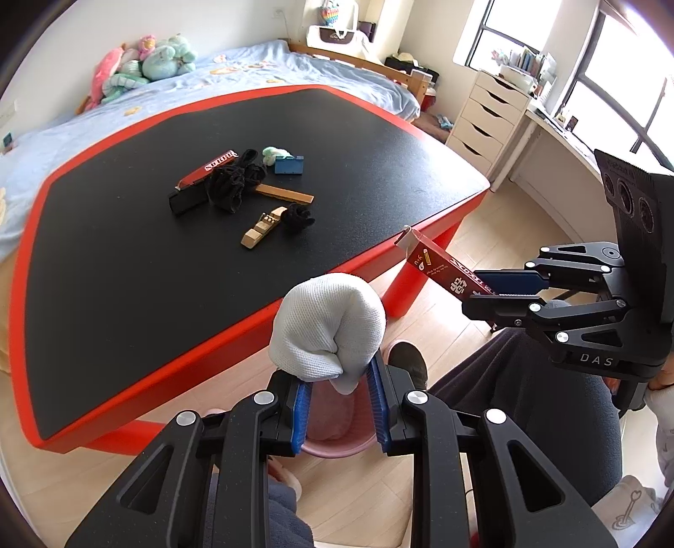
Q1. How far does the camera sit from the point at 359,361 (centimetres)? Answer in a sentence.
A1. The point at 359,361 sits 9.6 centimetres from the camera.

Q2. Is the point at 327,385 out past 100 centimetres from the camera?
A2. nope

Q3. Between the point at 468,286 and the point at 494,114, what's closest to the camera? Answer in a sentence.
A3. Between the point at 468,286 and the point at 494,114, the lens is nearest to the point at 468,286.

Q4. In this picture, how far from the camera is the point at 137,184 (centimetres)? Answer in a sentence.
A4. The camera is separated from the point at 137,184 by 22.8 centimetres.

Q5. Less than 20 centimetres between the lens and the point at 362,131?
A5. nope

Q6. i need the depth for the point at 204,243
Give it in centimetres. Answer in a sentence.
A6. The camera's distance to the point at 204,243 comes out to 20.0 centimetres.

